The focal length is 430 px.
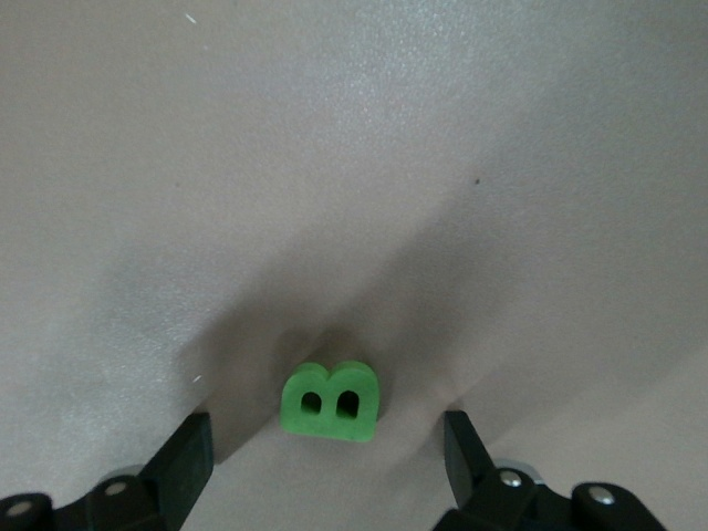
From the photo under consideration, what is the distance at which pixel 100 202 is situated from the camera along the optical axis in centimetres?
13.3

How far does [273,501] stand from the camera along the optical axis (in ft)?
0.497

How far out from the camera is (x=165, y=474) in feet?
0.377

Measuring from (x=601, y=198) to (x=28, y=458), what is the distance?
211 millimetres

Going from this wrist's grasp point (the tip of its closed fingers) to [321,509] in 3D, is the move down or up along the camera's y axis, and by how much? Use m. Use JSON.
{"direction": "down", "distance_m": 0.027}

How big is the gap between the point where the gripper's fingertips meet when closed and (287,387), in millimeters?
37

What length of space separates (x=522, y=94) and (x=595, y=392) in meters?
0.100

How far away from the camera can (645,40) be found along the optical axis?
124 millimetres

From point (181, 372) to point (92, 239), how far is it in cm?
5.1

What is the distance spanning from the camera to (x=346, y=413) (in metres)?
0.140

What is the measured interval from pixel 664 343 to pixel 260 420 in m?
0.138

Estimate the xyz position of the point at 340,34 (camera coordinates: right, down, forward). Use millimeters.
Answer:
(-5, -68, 124)

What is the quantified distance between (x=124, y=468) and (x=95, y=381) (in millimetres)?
33

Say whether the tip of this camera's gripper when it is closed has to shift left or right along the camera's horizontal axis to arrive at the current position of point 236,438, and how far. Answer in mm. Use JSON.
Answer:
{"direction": "left", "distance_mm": 31}

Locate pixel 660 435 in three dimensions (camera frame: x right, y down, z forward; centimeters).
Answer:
(10.5, 5.8, 14.6)

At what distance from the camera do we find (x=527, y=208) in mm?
133

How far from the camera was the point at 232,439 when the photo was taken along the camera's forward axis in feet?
0.482

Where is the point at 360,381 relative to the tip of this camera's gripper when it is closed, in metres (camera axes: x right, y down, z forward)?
(0.012, -0.024, -0.029)

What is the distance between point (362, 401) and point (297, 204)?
6.5 cm

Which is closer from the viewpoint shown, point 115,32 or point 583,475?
point 115,32

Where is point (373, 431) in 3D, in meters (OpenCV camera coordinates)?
(0.005, 0.053, 0.138)

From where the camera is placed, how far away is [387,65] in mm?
125

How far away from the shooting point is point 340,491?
0.494 feet

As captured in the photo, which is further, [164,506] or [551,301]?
[551,301]

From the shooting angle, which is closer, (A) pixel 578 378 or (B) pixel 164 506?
(B) pixel 164 506
